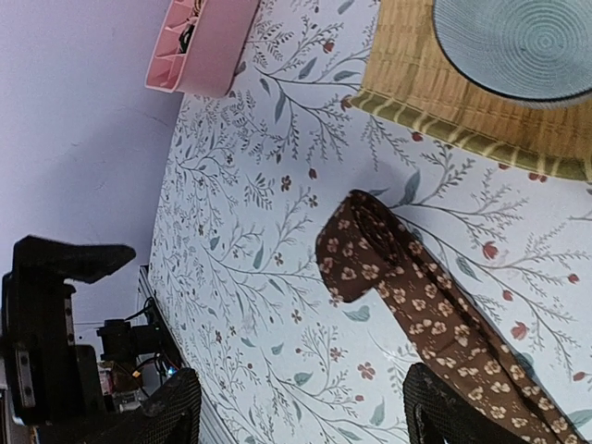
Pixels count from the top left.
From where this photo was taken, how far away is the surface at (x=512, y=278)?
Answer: 6.4 in
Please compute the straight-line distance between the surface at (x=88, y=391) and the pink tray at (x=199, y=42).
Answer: 16.0 in
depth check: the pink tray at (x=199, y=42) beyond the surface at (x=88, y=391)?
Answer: yep
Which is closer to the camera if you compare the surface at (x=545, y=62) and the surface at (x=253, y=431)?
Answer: the surface at (x=545, y=62)
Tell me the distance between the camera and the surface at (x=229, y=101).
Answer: 16.9 in
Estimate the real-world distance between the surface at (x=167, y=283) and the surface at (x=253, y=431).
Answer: 13.5 in
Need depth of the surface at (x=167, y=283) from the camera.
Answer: 23.1 in
